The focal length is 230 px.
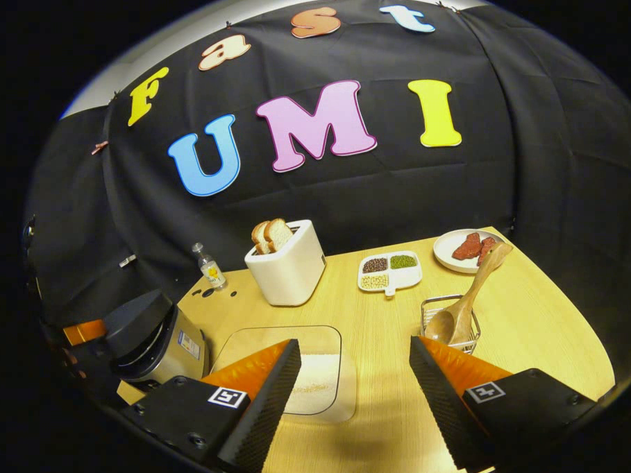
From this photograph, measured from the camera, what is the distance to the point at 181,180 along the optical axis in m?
0.759

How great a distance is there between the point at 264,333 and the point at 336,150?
633mm

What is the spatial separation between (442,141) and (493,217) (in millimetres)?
431

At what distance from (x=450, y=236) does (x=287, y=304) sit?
51.7cm

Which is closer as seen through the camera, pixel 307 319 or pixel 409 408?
pixel 409 408

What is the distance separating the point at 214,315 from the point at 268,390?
24.59 inches

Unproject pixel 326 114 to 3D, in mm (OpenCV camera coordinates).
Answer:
(18, -461, 635)

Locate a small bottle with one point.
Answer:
[210,266]

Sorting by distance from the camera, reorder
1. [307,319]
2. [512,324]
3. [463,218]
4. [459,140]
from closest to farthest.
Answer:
[512,324] < [307,319] < [459,140] < [463,218]

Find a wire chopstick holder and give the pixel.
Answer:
(475, 329)

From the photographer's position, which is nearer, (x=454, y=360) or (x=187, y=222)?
(x=454, y=360)

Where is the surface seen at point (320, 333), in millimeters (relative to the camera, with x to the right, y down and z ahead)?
(3, 172, 317)

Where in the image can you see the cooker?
[153, 339]

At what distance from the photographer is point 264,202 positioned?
30.55 inches

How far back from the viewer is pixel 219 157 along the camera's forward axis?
711 millimetres

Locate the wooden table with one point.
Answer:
[532, 336]

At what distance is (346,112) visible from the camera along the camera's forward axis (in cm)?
62.7

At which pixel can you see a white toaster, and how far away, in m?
[287,266], 0.501 m

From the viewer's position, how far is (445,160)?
2.149 feet

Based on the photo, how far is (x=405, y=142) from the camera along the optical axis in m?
0.650

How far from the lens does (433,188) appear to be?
70.3cm

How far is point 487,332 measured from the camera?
10.54 inches
